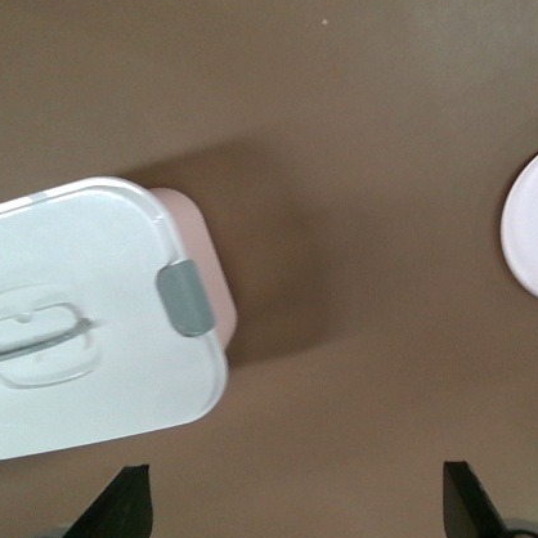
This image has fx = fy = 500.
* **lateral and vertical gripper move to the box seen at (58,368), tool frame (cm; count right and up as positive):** -24.4, -4.9
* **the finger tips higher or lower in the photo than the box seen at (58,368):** lower
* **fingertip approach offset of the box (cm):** 30.5
